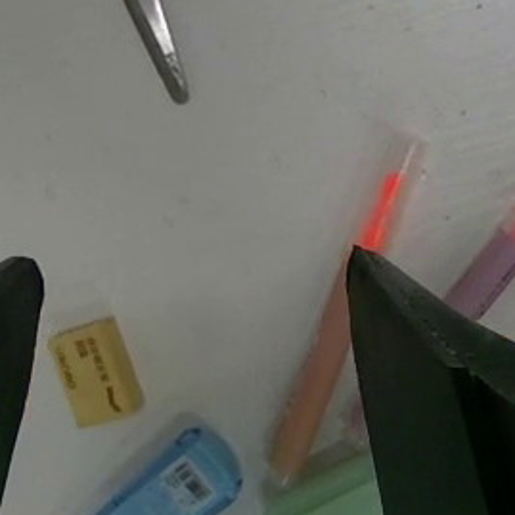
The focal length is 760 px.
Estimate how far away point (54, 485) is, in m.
0.27
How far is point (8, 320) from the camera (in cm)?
12.6
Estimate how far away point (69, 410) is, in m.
0.27
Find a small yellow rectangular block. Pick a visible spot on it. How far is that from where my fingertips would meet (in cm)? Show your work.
Where the fingertips would meet: pixel (193, 269), depth ~ 14.9 cm
Small yellow rectangular block: pixel (90, 353), depth ~ 25.1 cm
Ahead = object depth - fingertip depth = 25.1 - 14.9 = 10.2 cm
Right of the fingertips ~ -3.8 cm
Down from the fingertips ~ 4.1 cm
Straight-line distance = sqrt(ahead**2 + right**2 + down**2) = sqrt(10.2**2 + (-3.8)**2 + 4.1**2) = 11.6 cm
